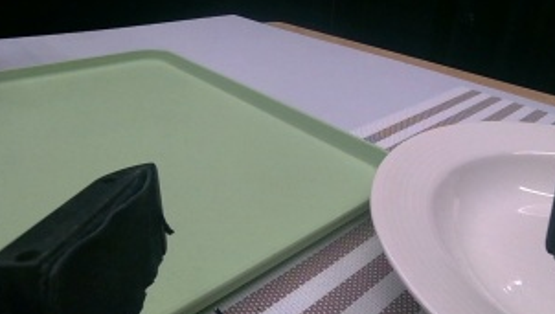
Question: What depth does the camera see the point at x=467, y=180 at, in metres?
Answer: 0.218 metres

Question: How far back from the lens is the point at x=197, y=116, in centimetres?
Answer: 34.8 centimetres

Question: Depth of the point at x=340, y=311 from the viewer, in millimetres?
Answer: 170 millimetres

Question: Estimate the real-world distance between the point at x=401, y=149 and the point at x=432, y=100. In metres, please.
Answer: 0.194 metres

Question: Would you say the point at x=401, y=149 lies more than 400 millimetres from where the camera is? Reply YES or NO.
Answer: NO

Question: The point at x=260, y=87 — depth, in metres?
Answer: 0.418 metres

